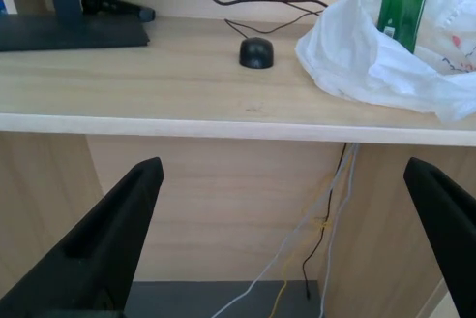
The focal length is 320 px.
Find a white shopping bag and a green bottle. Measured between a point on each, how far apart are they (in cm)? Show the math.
White shopping bag: at (474, 33), depth ≈ 44.8 cm
Green bottle: at (395, 28), depth ≈ 42.8 cm
Offset in the image plane ≈ 12.6 cm
Depth offset = 44.8 - 42.8 = 2.0 cm
Distance = sqrt(offset in the image plane^2 + depth offset^2) = sqrt(12.6^2 + 2.0^2) = 12.8 cm
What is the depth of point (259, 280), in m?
1.175
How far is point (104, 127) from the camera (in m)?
0.332
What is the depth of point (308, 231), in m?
1.026
